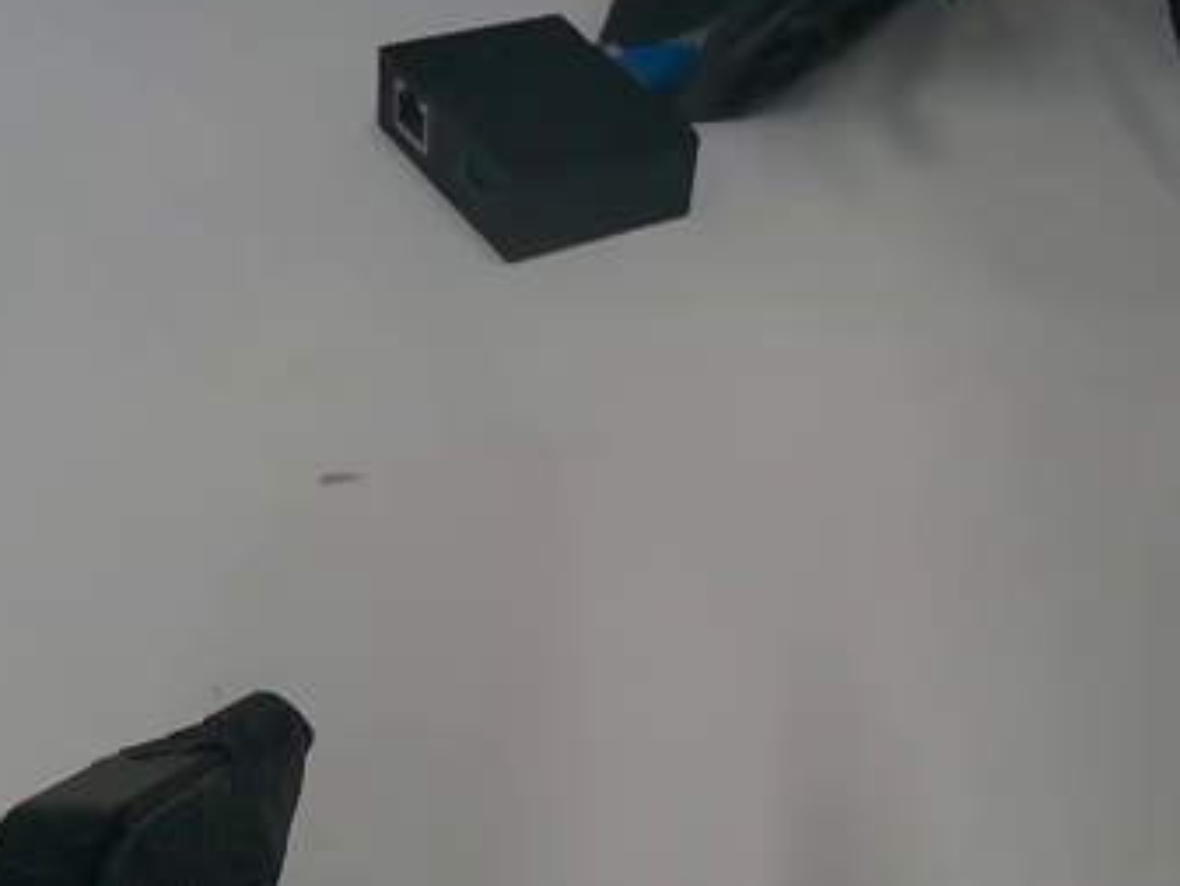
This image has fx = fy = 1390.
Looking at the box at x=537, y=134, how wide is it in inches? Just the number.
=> 2.1
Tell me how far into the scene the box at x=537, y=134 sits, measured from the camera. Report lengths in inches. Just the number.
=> 10.3
